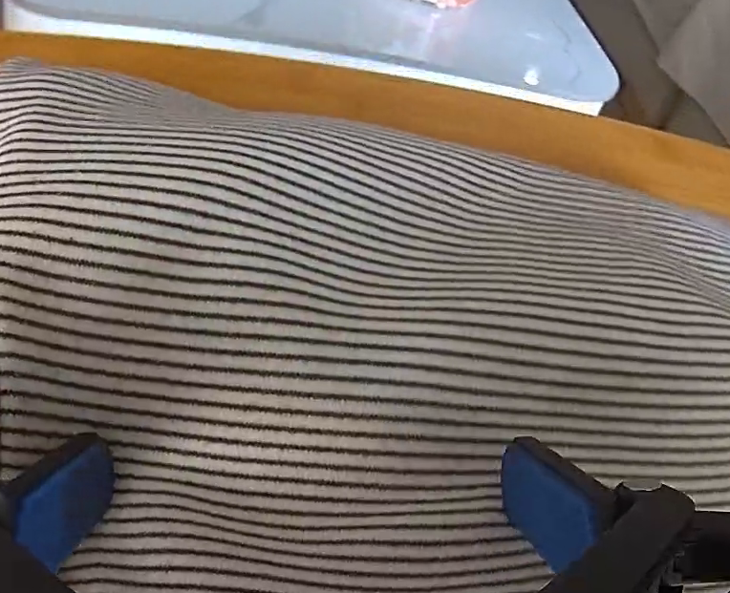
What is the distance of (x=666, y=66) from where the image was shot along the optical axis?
1.244 meters

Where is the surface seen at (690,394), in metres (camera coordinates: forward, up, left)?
(0.181, -0.027, -0.089)

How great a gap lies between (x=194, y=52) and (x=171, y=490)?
0.223 metres

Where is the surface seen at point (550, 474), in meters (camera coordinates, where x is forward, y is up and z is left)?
(0.122, -0.031, -0.033)

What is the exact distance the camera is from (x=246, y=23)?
0.553 metres

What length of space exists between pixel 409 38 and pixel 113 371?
1.736 feet

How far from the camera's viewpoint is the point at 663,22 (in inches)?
50.39

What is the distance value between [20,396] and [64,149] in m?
0.067

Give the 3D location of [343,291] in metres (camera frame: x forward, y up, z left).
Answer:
(0.169, 0.001, 0.005)

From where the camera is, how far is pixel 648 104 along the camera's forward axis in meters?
1.377

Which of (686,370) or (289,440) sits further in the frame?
(686,370)

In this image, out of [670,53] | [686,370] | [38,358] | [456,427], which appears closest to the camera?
[38,358]

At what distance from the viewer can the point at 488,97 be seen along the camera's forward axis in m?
0.339

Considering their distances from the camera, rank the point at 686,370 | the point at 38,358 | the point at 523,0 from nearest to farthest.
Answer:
the point at 38,358, the point at 686,370, the point at 523,0

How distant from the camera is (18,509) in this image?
0.304ft

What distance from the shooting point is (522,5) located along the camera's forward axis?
72.1cm

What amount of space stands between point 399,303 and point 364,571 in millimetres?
64

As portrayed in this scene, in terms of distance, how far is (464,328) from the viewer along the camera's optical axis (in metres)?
0.173

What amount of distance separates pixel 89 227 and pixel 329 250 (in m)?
0.057

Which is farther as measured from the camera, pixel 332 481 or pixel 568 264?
pixel 568 264

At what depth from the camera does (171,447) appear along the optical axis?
141 millimetres

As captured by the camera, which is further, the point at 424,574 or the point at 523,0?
the point at 523,0
